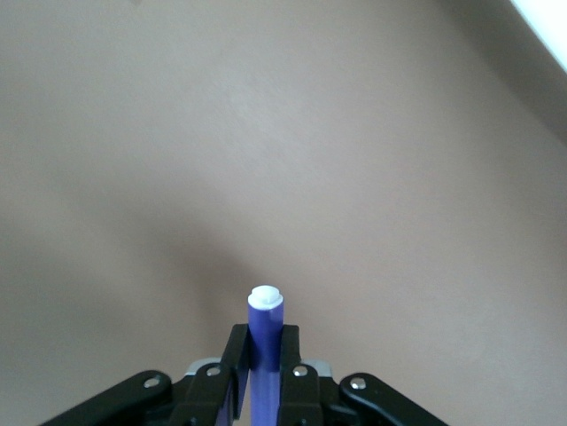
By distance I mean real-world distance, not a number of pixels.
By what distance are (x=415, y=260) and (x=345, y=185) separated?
11.7 cm

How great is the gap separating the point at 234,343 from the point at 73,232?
0.271 metres

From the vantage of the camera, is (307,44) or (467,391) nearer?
(307,44)

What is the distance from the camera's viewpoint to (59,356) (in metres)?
0.348

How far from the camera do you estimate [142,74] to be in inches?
12.70

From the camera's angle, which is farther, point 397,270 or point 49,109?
point 397,270

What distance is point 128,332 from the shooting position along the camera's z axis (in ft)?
1.159

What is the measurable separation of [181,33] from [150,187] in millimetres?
149

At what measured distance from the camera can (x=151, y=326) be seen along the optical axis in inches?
13.98

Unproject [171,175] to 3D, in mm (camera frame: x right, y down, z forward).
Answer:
(-113, -41, 338)

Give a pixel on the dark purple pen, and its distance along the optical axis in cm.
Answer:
[264,342], 14.6 cm

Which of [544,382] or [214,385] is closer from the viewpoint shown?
[214,385]

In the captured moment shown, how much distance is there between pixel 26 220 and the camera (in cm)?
32.7

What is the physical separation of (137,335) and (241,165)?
0.675 ft

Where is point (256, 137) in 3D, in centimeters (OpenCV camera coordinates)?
(-3.0, -7.9, 34.3)

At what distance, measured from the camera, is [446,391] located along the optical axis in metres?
0.408

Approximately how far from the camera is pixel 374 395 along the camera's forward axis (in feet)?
0.339

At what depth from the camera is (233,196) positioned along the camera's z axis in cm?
34.8
